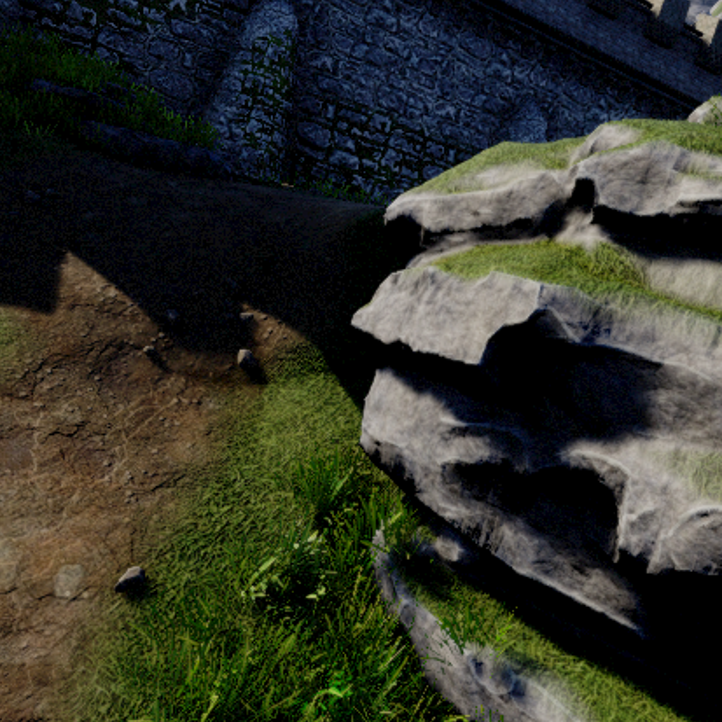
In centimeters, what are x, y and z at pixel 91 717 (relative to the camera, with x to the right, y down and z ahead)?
(-210, 279, 478)

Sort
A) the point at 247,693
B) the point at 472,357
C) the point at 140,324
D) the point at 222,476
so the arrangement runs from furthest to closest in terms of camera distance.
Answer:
the point at 140,324
the point at 222,476
the point at 247,693
the point at 472,357

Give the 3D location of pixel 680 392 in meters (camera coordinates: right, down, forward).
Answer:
(2.34, 0.22, 3.99)

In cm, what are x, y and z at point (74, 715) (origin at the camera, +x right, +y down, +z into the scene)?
(-222, 275, 475)

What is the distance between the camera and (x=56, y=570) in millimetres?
5619

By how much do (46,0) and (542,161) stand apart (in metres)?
17.6

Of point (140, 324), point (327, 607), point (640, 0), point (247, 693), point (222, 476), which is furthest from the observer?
point (640, 0)

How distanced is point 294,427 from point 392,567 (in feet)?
9.37

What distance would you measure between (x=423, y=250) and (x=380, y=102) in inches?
610

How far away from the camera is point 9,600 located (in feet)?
17.2

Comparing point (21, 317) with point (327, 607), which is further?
point (21, 317)

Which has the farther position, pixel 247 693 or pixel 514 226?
pixel 514 226

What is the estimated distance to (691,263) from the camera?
457 cm

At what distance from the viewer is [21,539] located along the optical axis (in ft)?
18.8

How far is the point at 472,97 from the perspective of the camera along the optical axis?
67.7ft

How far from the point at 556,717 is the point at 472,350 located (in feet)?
10.0

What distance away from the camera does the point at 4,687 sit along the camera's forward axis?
473 cm

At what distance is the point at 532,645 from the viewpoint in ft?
17.0

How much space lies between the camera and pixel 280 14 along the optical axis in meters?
17.2

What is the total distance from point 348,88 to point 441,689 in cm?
1890

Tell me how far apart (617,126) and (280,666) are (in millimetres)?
6002

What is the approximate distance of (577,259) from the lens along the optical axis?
16.4ft

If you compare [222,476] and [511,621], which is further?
[222,476]
